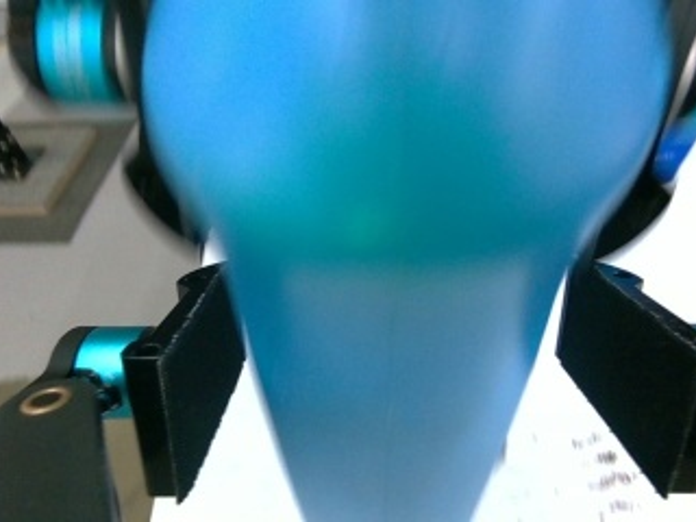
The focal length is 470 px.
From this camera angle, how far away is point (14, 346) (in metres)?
1.13

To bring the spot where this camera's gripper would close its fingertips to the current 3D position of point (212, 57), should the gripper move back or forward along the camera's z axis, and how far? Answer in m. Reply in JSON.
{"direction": "back", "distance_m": 0.052}

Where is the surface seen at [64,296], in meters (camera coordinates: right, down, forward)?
(-0.735, 0.093, 1.225)

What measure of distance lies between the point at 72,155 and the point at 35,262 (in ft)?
1.55

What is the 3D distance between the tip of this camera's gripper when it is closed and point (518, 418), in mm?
194

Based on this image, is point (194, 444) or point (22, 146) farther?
point (22, 146)

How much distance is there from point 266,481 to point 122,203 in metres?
1.42

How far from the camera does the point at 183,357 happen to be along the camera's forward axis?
0.07m

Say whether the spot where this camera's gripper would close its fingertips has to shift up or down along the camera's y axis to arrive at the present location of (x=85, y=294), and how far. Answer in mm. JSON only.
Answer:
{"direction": "down", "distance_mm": 81}

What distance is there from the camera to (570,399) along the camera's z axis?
0.27m

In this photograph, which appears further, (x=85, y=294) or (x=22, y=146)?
(x=22, y=146)

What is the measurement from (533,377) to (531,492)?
0.07m

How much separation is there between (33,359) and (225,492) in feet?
3.59

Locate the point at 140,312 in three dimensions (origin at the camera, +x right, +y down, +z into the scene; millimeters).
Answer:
(-520, 128, 1186)

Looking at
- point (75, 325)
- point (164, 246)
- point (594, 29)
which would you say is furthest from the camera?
point (164, 246)

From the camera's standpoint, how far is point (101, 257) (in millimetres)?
1316

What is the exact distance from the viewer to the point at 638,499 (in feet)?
0.77

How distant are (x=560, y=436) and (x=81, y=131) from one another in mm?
1901

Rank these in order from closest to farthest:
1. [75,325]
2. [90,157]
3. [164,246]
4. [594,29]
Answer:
[594,29]
[75,325]
[164,246]
[90,157]

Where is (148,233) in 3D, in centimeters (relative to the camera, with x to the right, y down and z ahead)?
(-57.9, -7.9, 137.9)

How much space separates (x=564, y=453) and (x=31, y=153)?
6.191ft

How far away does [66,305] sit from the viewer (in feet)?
3.96

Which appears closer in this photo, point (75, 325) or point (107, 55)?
point (107, 55)

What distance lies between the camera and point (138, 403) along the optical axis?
0.219ft

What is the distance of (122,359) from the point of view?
65mm

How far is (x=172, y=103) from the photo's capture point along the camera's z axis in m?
0.07

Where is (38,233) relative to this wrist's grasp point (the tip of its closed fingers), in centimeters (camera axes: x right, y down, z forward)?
(-92.1, -8.7, 127.7)
